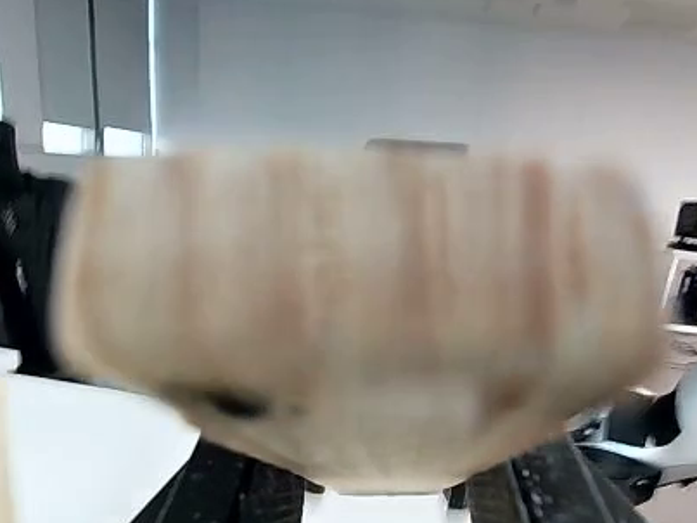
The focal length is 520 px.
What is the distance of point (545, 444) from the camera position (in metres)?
0.064

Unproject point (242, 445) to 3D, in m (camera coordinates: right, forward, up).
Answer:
(-0.012, 0.055, -0.020)

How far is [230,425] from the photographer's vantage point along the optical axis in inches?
2.10

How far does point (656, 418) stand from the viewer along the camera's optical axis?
1.057ft

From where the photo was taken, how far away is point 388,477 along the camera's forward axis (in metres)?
0.060

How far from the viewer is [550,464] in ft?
0.202

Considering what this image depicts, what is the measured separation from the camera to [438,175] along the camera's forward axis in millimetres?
54

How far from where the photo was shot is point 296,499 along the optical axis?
77 mm

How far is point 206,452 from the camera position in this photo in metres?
0.067

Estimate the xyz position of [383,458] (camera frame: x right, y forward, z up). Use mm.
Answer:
(4, 55, -22)

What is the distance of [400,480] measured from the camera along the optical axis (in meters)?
0.061

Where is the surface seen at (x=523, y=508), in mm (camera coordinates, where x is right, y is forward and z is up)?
(21, 57, -29)
